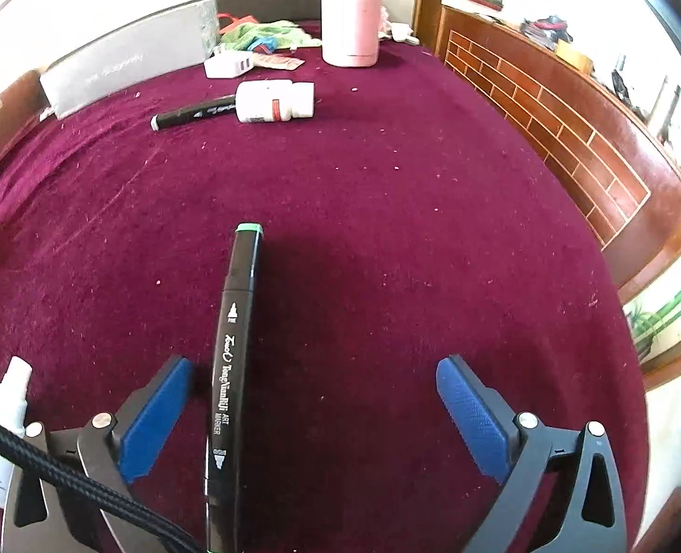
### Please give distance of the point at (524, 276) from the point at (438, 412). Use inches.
Close to 3.6 inches.

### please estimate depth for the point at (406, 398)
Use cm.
10.4 centimetres or so.

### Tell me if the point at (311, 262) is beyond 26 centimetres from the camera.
no

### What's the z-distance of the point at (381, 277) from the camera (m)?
0.131 metres or so.

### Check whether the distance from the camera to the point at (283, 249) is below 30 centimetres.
yes

